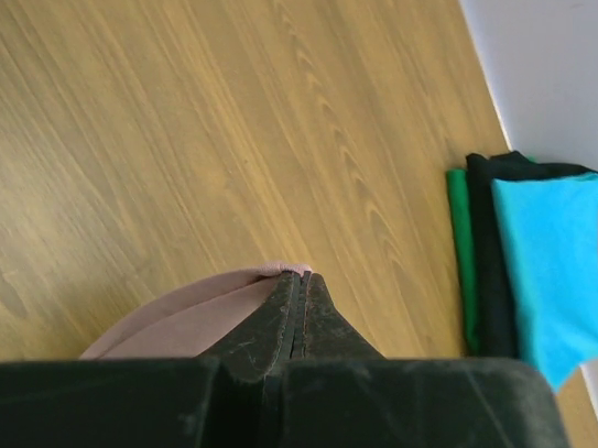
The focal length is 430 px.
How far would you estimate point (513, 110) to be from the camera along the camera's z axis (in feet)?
1.955

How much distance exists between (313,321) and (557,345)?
46.8 cm

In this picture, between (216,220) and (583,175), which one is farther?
(583,175)

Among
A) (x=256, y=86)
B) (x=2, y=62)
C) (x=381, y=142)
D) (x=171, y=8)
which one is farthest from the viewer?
(x=381, y=142)

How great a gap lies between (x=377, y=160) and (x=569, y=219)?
0.264m

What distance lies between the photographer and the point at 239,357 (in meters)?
0.078

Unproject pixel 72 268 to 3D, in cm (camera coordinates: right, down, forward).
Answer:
(-13.7, 2.7, 26.5)

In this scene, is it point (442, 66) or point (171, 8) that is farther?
point (442, 66)

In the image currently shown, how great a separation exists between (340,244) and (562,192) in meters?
0.299

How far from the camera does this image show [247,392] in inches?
1.71

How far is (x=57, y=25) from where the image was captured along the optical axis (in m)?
0.277

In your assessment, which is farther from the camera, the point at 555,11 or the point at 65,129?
the point at 555,11

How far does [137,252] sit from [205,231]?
0.166ft

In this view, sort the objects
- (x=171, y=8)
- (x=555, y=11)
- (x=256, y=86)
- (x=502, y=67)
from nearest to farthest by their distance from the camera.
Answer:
(x=171, y=8) < (x=256, y=86) < (x=555, y=11) < (x=502, y=67)

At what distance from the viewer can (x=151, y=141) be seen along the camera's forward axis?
0.302 metres

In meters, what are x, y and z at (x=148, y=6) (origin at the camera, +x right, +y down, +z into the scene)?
(-0.107, -0.155, 0.313)

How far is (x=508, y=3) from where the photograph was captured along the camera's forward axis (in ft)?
1.784

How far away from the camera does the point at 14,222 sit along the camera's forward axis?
25.1cm

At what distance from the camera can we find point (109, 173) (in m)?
0.284

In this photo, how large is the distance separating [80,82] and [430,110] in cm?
37.1

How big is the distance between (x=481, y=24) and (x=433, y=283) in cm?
36.8

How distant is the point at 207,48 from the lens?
337 millimetres

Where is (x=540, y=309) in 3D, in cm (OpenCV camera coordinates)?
(25.8, 9.2, 44.3)
